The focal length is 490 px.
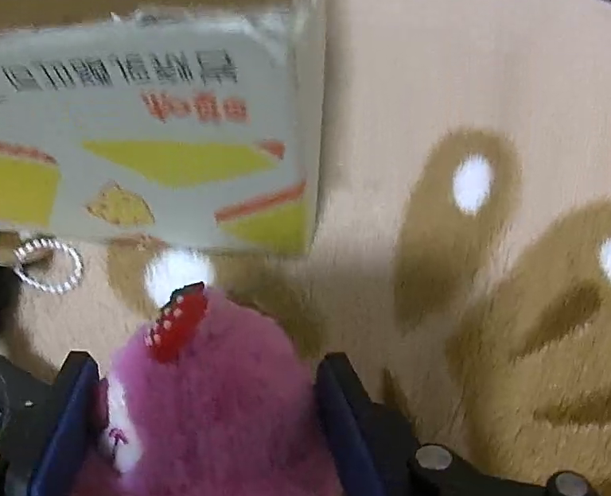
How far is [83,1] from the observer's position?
22.7 cm

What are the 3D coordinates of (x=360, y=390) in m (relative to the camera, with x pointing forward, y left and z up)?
(0.098, -0.012, -0.029)

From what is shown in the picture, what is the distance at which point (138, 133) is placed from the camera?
11.7cm

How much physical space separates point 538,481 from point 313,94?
0.471 feet

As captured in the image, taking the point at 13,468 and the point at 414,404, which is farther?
the point at 414,404

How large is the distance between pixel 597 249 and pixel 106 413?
0.620 feet

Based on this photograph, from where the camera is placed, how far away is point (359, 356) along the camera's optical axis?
0.165 meters

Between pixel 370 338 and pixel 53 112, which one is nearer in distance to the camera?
pixel 53 112

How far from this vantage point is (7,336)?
0.164 meters

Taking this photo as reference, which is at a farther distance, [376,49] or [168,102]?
[376,49]

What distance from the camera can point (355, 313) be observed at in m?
0.172

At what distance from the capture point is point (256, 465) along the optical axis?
8.8 centimetres

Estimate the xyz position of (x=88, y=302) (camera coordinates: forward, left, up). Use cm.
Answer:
(17.3, 8.2, -2.1)

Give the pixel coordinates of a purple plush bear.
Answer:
(218, 489)

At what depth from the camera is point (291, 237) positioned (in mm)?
166

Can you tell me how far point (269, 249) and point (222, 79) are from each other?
0.085m

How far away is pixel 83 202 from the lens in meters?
0.153
